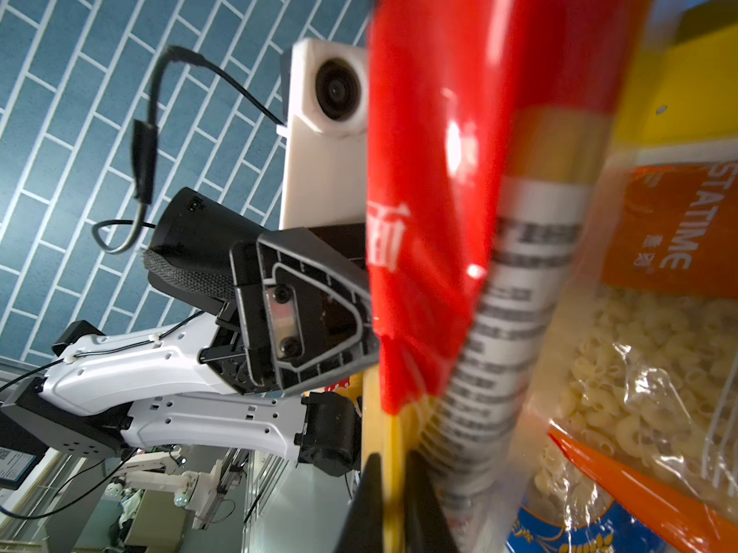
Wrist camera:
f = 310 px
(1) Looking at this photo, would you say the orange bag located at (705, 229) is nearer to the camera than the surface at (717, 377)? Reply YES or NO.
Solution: NO
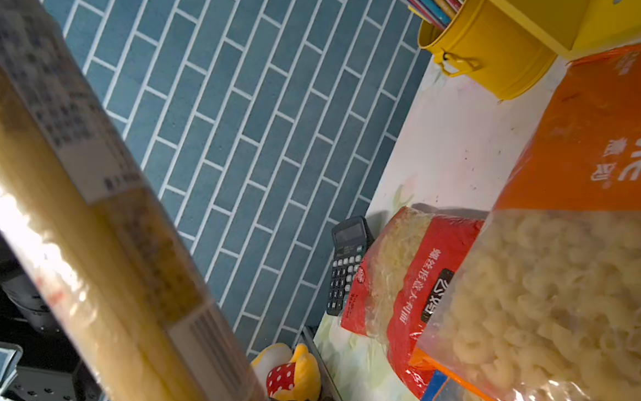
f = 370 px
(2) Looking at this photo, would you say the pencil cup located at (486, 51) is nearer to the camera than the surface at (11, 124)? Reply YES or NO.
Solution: NO
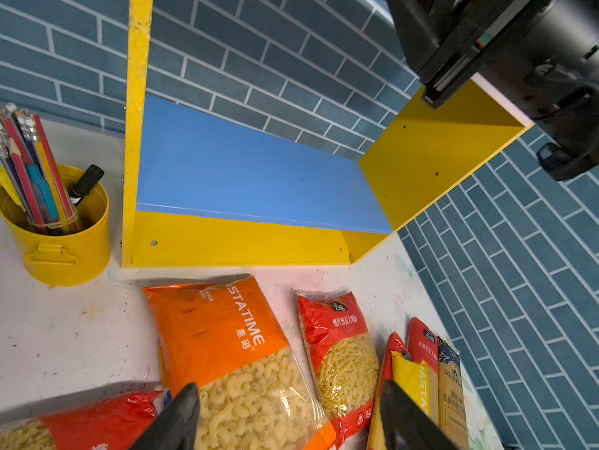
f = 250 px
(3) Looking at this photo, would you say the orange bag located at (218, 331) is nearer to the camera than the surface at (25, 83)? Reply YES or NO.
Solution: YES
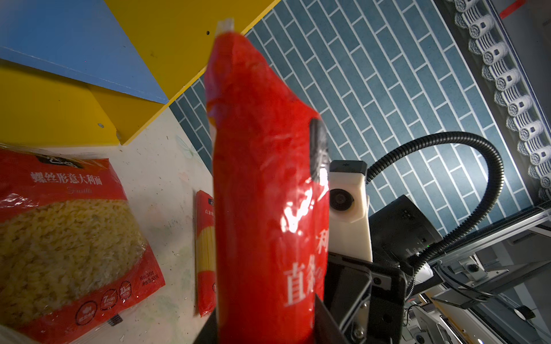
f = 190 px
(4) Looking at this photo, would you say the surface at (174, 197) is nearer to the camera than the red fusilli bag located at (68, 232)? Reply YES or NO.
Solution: NO
